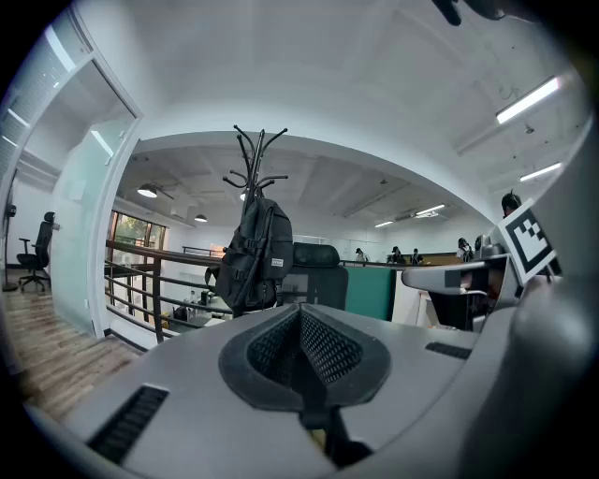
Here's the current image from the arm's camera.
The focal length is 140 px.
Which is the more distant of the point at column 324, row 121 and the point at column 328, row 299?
The point at column 324, row 121
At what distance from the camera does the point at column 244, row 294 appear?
Around 42.5 cm
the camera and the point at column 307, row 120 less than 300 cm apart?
Yes
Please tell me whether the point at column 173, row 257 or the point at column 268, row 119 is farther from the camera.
The point at column 268, row 119
